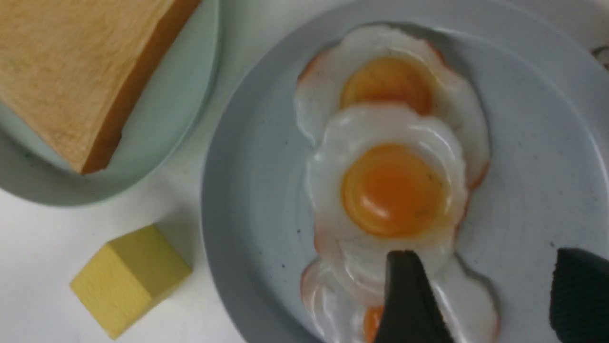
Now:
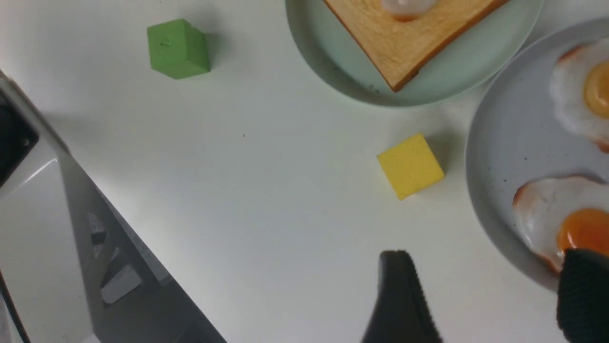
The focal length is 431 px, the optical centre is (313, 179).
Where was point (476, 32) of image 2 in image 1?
[173, 63]
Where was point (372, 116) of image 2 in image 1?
[89, 207]
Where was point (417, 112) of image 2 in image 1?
[139, 190]
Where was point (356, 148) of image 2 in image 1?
[84, 253]
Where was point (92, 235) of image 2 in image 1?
out of view
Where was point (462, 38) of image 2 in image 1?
[160, 77]
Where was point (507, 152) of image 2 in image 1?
[256, 223]
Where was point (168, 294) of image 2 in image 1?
out of view
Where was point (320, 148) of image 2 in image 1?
[45, 262]
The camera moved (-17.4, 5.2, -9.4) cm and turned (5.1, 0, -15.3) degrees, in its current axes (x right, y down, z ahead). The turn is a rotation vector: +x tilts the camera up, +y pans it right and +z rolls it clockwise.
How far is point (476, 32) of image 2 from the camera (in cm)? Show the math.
Same point in image 1: (173, 63)
Lens distortion: small
Corrected for the turn = (173, 63) rotated by (-5.1, 0, 15.3) degrees = (206, 71)
Shift in x = 206 - 476 = -270 px
Pixels from centre = 206 - 313 = -107 px
Depth = (focal length * move right - pixels from centre * move ahead) / shift = (431 * (-17.4) - (-107) * (-9.4)) / (-270) = (-7499.4 - 1005.8) / (-270) = -8505.2 / (-270) = 31.5 cm
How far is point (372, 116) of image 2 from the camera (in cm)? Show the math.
Same point in image 1: (89, 207)
Lens distortion: small
Corrected for the turn = (89, 207) rotated by (-5.1, 0, 15.3) degrees = (84, 185)
Shift in x = 84 - 372 = -288 px
Pixels from centre = 84 - 313 = -229 px
Depth = (focal length * move right - pixels from centre * move ahead) / shift = (431 * (-17.4) - (-229) * (-9.4)) / (-288) = (-7499.4 - 2152.6) / (-288) = -9652 / (-288) = 33.5 cm
